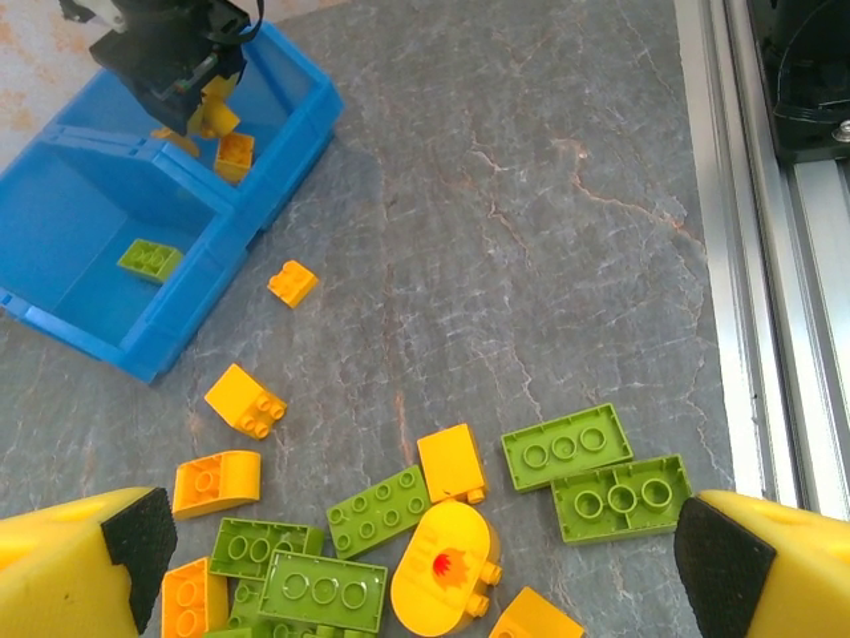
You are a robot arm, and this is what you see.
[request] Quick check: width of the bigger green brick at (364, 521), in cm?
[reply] About 3.1 cm.
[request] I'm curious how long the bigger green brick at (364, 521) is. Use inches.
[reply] 2.5 in.
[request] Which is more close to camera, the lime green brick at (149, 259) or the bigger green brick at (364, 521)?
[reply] That's the bigger green brick.
